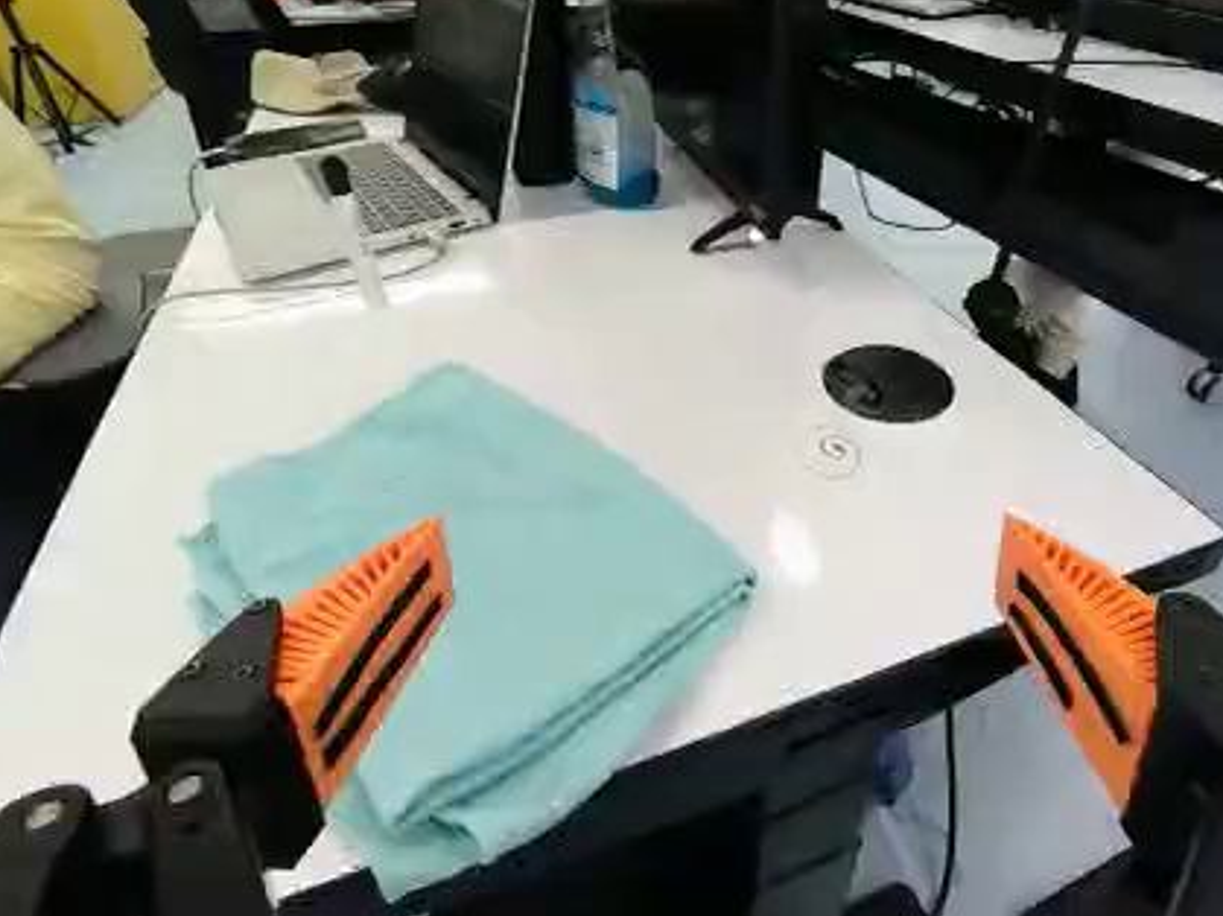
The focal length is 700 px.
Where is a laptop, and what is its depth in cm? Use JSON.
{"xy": [430, 182], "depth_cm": 75.4}
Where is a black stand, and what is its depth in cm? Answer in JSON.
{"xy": [27, 56], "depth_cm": 328.7}
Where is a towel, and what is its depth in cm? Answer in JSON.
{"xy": [599, 596], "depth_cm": 32.9}
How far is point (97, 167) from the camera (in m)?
3.109
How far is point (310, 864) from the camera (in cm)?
25.4
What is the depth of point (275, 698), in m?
0.113
